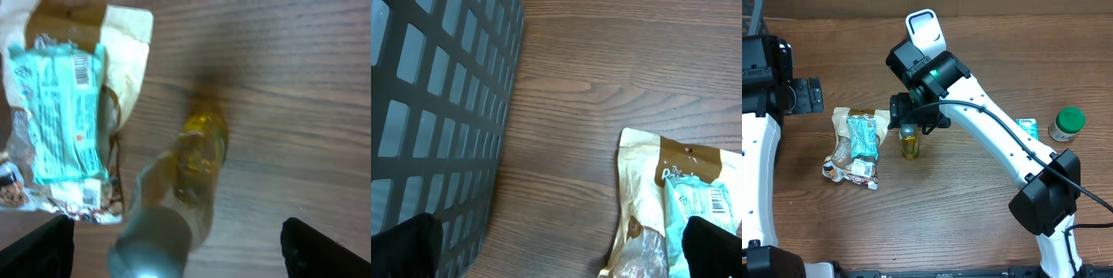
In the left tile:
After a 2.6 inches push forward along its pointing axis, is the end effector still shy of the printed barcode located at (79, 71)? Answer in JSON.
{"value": true}
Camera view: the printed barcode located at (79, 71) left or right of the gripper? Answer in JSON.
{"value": "left"}
